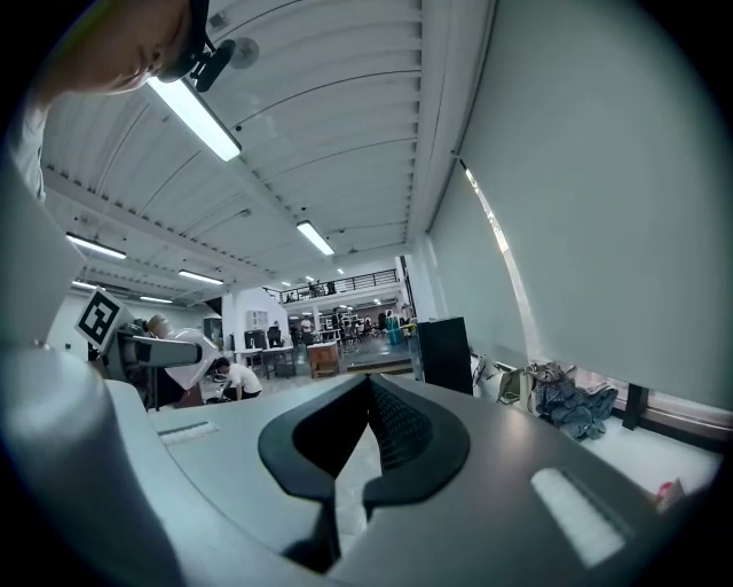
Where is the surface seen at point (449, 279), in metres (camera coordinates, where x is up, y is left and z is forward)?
(0.148, -1.243, 2.474)

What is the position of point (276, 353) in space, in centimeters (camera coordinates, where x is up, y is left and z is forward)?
(-182.7, 256.6, 437.2)

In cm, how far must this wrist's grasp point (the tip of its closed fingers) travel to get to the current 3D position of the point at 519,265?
142.6

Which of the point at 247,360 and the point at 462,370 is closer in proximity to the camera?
the point at 462,370

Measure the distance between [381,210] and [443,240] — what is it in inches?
43.54

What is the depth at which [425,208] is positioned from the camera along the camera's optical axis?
7.585 feet

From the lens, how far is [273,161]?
142.2 cm

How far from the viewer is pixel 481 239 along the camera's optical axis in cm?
141.4

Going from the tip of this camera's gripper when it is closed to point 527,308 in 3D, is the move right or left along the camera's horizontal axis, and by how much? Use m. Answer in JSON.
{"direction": "right", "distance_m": 1.157}

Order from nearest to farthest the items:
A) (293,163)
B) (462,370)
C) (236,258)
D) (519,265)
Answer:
1. (519,265)
2. (462,370)
3. (293,163)
4. (236,258)

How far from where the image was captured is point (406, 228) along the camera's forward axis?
3.40m

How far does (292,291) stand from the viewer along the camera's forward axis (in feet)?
16.29

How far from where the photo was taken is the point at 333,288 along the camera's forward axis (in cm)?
474.9

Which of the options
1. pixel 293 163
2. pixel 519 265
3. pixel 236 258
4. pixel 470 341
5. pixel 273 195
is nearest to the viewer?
pixel 519 265

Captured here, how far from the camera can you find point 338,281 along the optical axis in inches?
189.60

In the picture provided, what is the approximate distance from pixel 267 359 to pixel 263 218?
12.573ft

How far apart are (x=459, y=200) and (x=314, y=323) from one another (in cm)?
458.5

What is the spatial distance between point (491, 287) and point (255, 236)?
3.48 metres

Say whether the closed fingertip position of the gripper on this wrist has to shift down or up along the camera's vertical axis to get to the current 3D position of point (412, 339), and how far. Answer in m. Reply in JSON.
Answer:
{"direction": "down", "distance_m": 0.792}

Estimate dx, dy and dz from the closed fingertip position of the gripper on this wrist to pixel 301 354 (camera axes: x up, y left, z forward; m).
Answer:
(-1.921, 1.964, 4.692)

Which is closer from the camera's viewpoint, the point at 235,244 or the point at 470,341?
the point at 470,341

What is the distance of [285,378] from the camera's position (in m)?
3.77

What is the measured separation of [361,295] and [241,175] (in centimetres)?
380.3

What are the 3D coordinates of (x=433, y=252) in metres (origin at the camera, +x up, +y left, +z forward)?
(0.645, -1.176, 2.940)

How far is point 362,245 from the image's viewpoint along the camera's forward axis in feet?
12.71

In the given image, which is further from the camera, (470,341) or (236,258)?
(236,258)

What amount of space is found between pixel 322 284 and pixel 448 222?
3.71 meters
